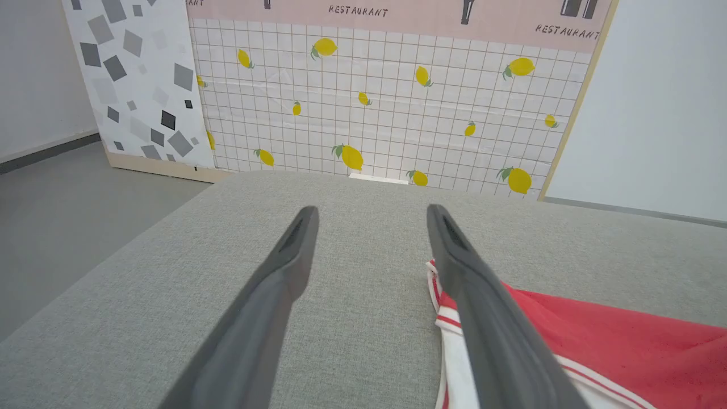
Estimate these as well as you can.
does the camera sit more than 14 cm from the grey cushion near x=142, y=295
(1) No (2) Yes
2
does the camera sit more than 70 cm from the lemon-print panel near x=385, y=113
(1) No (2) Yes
2
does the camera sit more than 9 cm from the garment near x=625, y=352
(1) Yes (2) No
1
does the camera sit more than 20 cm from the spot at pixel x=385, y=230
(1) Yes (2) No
1
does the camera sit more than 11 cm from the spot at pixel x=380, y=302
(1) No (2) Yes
2
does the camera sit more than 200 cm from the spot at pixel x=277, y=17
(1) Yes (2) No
2
